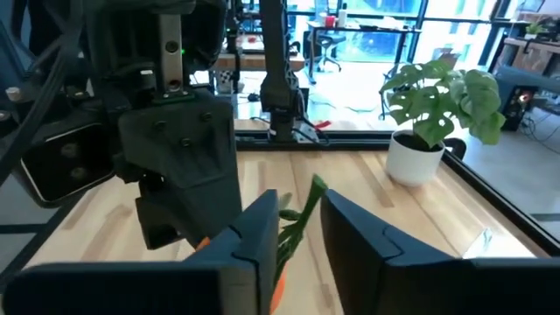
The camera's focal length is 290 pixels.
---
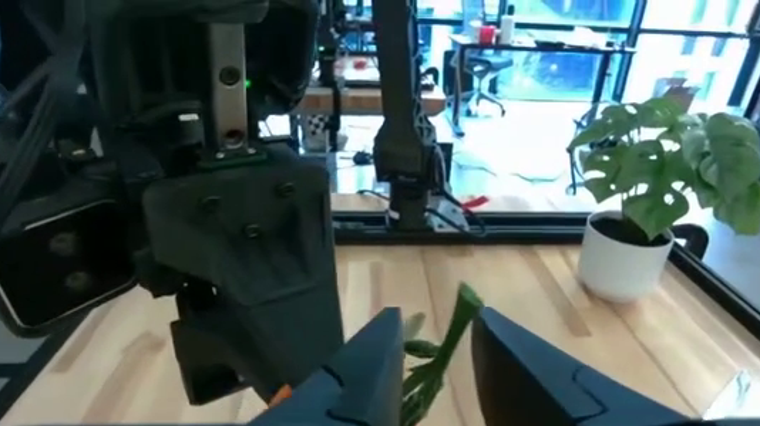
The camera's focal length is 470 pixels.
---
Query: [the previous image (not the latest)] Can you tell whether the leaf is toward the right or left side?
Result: right
